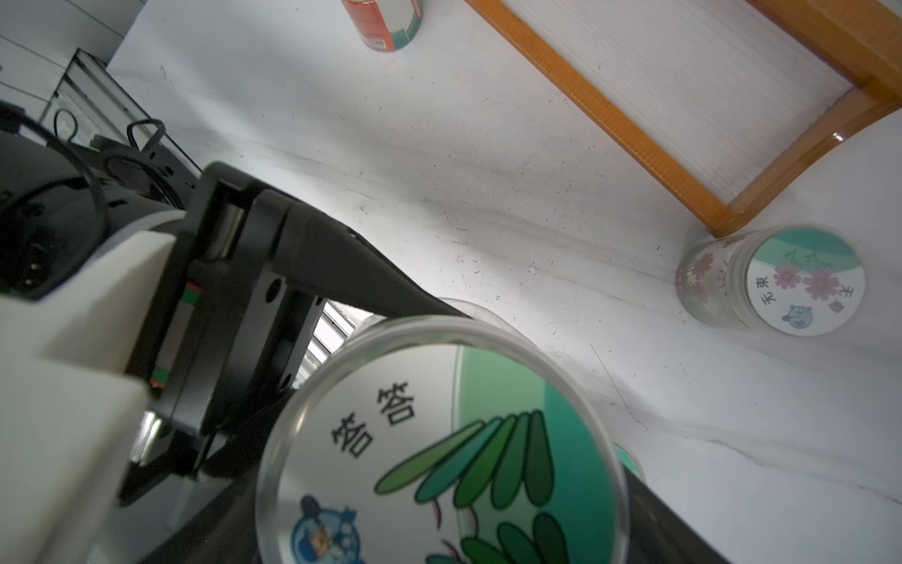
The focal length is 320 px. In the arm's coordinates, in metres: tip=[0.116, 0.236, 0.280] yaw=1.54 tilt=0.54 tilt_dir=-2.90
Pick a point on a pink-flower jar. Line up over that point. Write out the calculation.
Pink-flower jar: at (781, 278)
Spot straight below the gripper: (440, 462)
Gap right in the picture ≈ 0.231 m
Gap up in the picture ≈ 0.063 m
Picture right, in the arm's axes = (cos(yaw), sin(yaw)) = (cos(1.54), sin(1.54)) = (0.031, 1.000)
Picture up, in the arm's axes = (-sin(yaw), cos(yaw)) = (-1.000, 0.031)
Move = gap right × picture right + gap up × picture up = 0.231 × (0.031, 1.000) + 0.063 × (-1.000, 0.031) = (-0.056, 0.233) m
Target = tip + move = (0.116, 0.236) + (-0.056, 0.233) = (0.060, 0.469) m
Length of the move = √((-0.056)² + 0.233²) = 0.240 m
Lined up before the move (within 0.02 m)? 0.240 ≥ 0.02, so no
